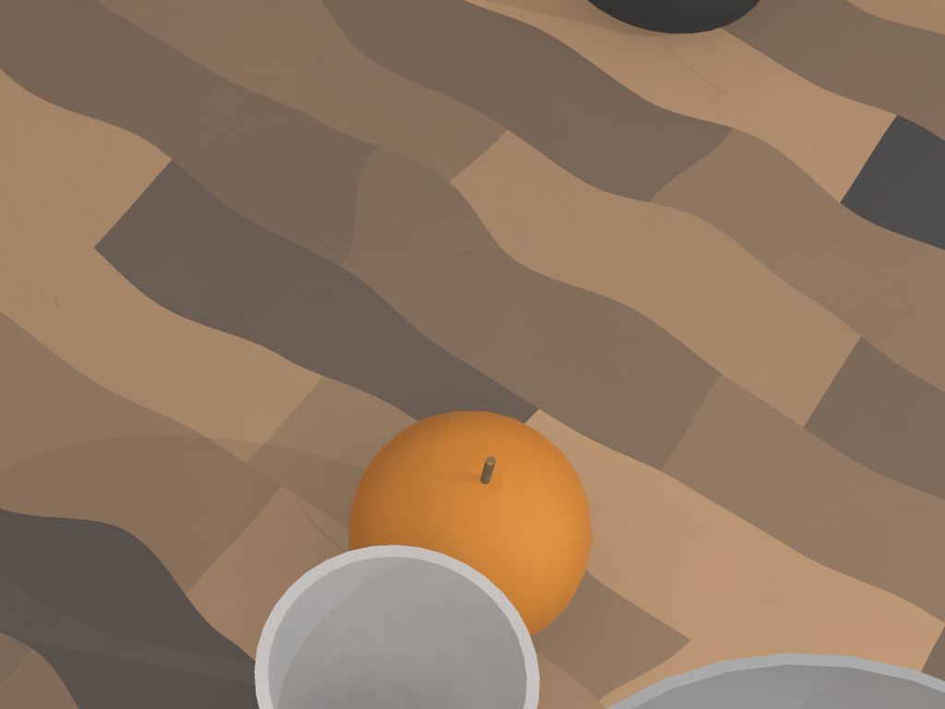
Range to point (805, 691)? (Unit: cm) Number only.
53.5

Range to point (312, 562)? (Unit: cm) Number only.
58.9

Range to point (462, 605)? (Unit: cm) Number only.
51.6

